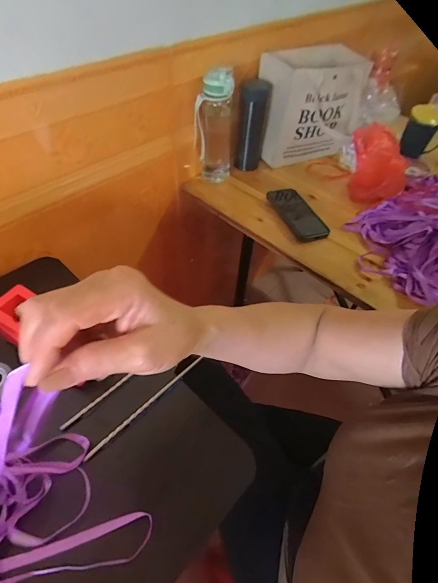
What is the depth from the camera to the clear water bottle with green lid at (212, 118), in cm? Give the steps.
Edges: (217, 67), (211, 181)
Actual span parallel to the image plane: about 25.6 cm
Apparent span = sqrt((217 - 211)^2 + (181 - 67)^2) = 114 px
Focal length: about 320 px
Distance = focal length * actual span / apparent span = 320 * 25.6 / 114 = 71.9 cm
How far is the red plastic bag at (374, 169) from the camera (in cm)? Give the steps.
Edges: (376, 123), (376, 203)
Actual span parallel to the image plane: about 18.5 cm
Apparent span = 203 - 123 = 80 px
Distance = focal length * actual span / apparent span = 320 * 18.5 / 80 = 74.0 cm
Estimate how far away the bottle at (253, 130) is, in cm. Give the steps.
Edges: (258, 78), (246, 171)
Actual span parallel to the image plane: about 22.5 cm
Apparent span = sqrt((258 - 246)^2 + (171 - 78)^2) = 94 px
Distance = focal length * actual span / apparent span = 320 * 22.5 / 94 = 76.6 cm
